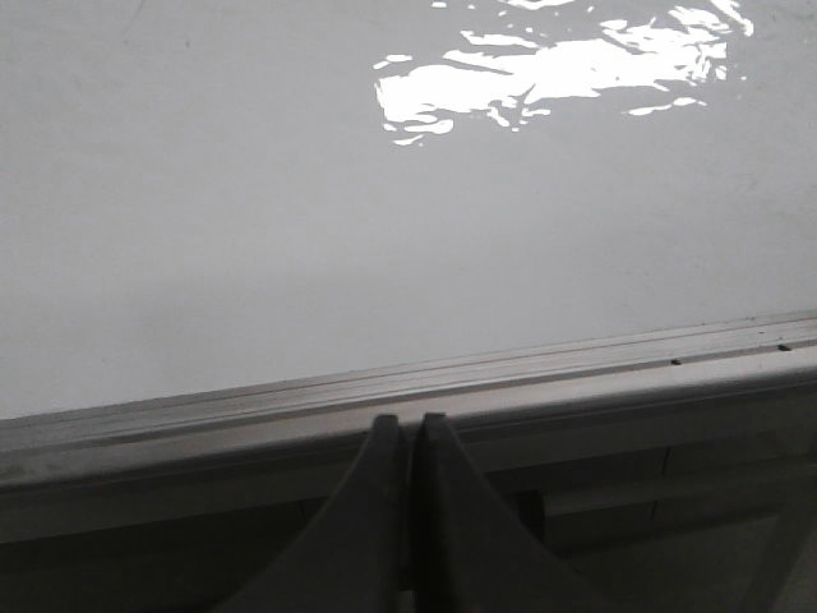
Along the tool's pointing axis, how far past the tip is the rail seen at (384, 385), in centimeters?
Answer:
6.1 centimeters ahead.
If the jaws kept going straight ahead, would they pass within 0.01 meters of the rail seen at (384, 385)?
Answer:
Nope.
